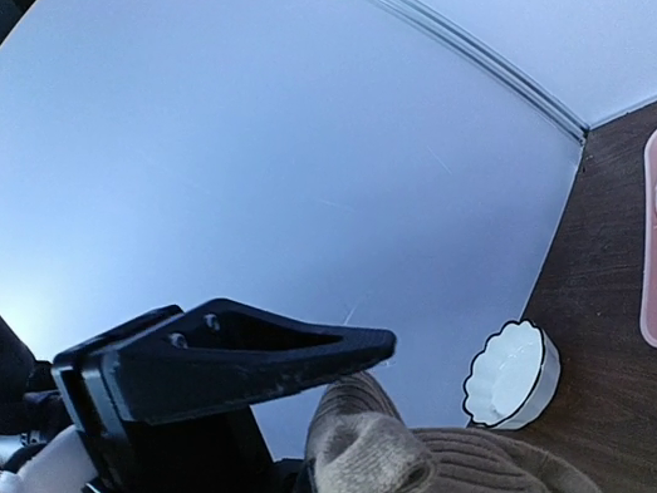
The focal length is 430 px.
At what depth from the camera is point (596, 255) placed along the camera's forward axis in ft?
1.514

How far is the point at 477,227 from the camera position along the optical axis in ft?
2.043

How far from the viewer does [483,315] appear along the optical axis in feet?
2.019

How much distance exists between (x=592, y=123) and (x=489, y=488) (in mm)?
722

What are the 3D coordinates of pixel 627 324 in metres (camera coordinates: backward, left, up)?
(-0.358, -0.307, -0.080)

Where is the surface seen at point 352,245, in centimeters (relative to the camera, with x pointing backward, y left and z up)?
(-59.0, -3.3, 0.2)

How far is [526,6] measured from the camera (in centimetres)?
49.9

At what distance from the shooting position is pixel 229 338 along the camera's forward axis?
0.465 ft

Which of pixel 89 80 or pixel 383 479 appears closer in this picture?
pixel 383 479

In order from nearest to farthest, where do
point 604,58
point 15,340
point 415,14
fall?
point 15,340 < point 604,58 < point 415,14

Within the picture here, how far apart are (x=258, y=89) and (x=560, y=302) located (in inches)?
19.94

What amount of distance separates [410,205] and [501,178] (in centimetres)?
16.7

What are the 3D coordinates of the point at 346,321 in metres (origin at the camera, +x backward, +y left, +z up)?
(-0.582, -0.024, -0.104)

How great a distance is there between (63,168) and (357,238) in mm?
439

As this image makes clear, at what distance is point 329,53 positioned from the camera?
60.3 cm

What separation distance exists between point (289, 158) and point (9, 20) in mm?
2461

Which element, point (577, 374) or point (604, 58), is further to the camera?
point (604, 58)

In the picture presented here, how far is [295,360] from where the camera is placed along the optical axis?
10.6cm

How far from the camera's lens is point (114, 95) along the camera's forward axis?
545mm

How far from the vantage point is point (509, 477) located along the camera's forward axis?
112 mm

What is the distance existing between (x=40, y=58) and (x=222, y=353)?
681 millimetres

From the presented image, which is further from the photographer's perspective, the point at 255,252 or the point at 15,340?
the point at 255,252

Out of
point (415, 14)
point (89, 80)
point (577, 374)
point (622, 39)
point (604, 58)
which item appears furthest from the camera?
point (415, 14)
